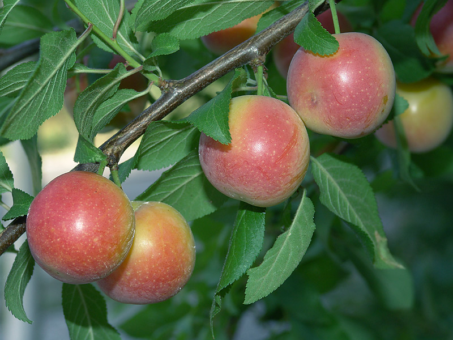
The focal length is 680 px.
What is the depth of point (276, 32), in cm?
23.7
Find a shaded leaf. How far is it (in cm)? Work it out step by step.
Location: (240, 250)
Opposite edges: (213, 336), (257, 207)
Size in pixels = √((257 − 213)² + (336 − 207)²) = 136 px
Physical size ≈ 4.5 cm
Distance = focal length × physical size / size in pixels = 680 × 4.5 / 136 = 22.5 cm
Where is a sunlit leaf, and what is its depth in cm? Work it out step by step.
Location: (353, 204)
Opposite edges: (321, 154), (394, 267)
Size in pixels = √((394 − 321)² + (267 − 154)²) = 135 px
Physical size ≈ 5.1 cm
Distance = focal length × physical size / size in pixels = 680 × 5.1 / 135 = 25.7 cm
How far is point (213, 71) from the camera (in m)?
0.235
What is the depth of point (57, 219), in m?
0.203
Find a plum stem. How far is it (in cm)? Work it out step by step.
Location: (259, 80)
Opposite edges: (259, 65), (259, 95)
Size in pixels = 95 − 65 = 30 px
Physical size ≈ 1.0 cm
Distance = focal length × physical size / size in pixels = 680 × 1.0 / 30 = 22.7 cm
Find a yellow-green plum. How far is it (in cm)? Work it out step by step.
Location: (257, 152)
Opposite edges: (230, 196), (287, 104)
Size in pixels = √((287 − 230)² + (196 − 104)²) = 108 px
Physical size ≈ 3.4 cm
Distance = focal length × physical size / size in pixels = 680 × 3.4 / 108 = 21.4 cm
